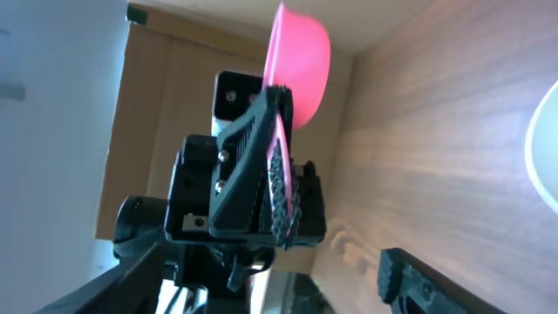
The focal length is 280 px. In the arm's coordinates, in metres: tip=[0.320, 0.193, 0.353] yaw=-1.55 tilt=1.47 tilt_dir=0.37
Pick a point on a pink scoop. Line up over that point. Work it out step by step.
Pink scoop: at (299, 51)
Where the gripper would land: right of the picture
Error right in the picture ≈ 0.031 m, ignoring height (the point only appears left of the landing spot because of the viewpoint)
Error up in the picture ≈ 0.095 m
Picture right, in the arm's axes = (cos(yaw), sin(yaw)) = (cos(-1.55), sin(-1.55)) = (0.021, -1.000)
Picture up, in the arm's axes = (-sin(yaw), cos(yaw)) = (1.000, 0.021)
Move = error right * picture right + error up * picture up = 0.031 * (0.021, -1.000) + 0.095 * (1.000, 0.021) = (0.096, -0.029) m
Goal = tip + move = (0.320, 0.193) + (0.096, -0.029) = (0.416, 0.164) m
Distance to move = sqrt(0.096^2 + (-0.029)^2) = 0.100 m
Already lined up (within 0.02 m)? 0.100 >= 0.02, so no
